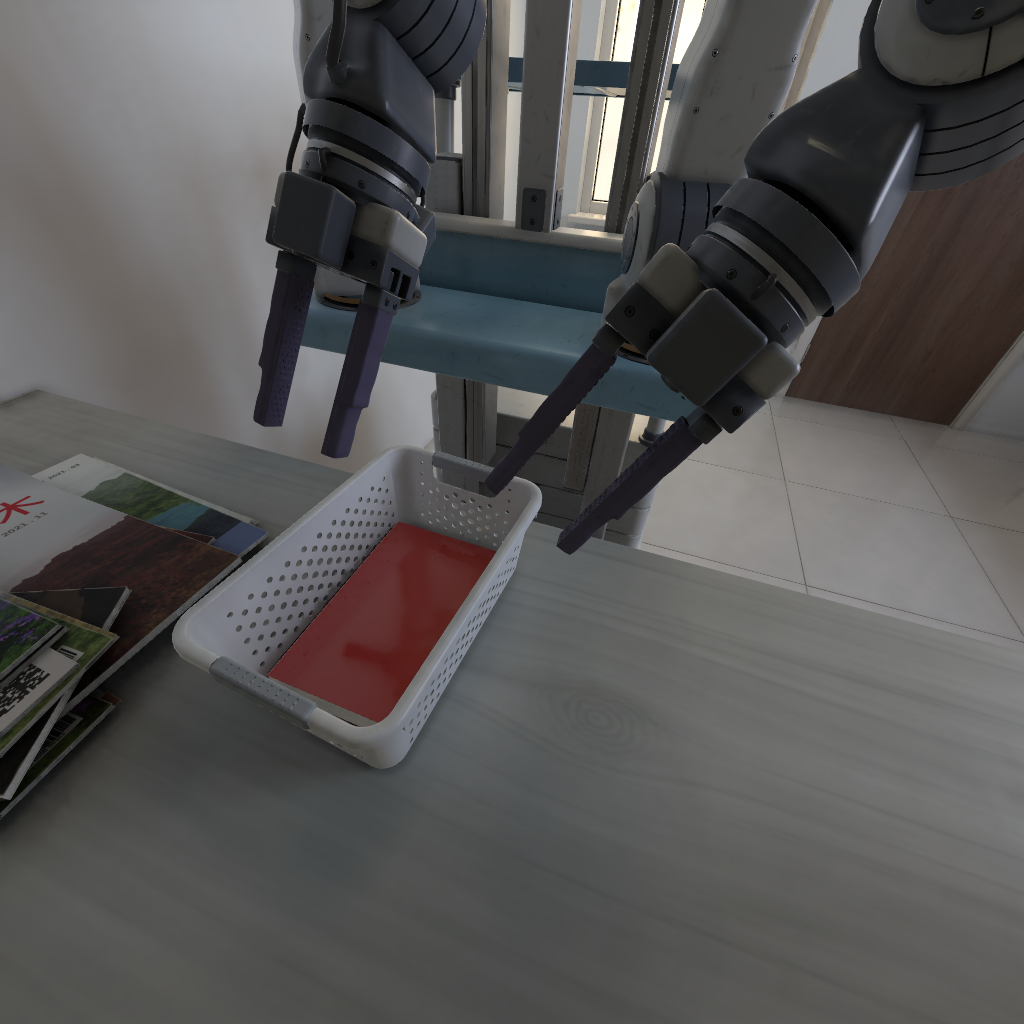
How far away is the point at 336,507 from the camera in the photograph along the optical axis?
37.8cm

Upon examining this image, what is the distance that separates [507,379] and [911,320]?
2567 millimetres

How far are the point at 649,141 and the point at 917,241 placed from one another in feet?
7.347

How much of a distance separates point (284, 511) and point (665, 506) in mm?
1486

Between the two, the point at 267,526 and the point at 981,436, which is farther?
the point at 981,436

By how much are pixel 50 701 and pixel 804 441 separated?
254.1cm

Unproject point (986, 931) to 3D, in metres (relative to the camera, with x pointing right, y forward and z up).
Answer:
(0.269, 0.258, -0.238)

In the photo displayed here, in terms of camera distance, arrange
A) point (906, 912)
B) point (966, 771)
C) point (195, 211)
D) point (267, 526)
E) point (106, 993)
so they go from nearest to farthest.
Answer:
point (106, 993) → point (906, 912) → point (966, 771) → point (267, 526) → point (195, 211)

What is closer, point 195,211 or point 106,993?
point 106,993

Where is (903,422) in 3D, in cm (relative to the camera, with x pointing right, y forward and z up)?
(201.8, 234.7, 46.1)

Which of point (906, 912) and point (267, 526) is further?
point (267, 526)

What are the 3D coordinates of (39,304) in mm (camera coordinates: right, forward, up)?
(-664, 640, 292)

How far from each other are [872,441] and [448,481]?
2.242m

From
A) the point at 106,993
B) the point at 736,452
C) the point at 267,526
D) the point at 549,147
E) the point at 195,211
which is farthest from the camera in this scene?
the point at 736,452

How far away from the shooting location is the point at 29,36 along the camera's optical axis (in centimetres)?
56.7

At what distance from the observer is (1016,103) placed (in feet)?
0.485

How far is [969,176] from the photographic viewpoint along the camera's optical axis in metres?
0.178

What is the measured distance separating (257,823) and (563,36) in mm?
721

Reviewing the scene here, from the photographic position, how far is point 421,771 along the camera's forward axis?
30.5 cm

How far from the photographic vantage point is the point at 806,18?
310 mm

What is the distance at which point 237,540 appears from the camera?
1.425 ft

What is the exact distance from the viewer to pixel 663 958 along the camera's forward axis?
24.3cm

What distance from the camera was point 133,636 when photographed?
34.1 cm
